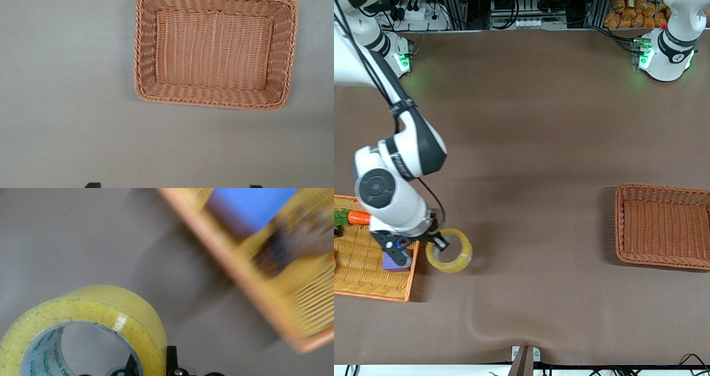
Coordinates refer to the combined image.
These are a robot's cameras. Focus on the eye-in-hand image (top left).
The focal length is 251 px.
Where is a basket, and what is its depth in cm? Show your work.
Position in the image: (145, 69)
Edge pixels: (135, 41), (294, 55)
Apparent span = sqrt((294 - 135)^2 + (55 - 41)^2) = 160 px
True span ≈ 34.3 cm
Depth = focal length * true span / apparent span = 251 * 34.3 / 160 = 53.8 cm
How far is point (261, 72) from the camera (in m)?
0.605
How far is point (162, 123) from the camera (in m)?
0.634
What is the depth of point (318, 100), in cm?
61.7
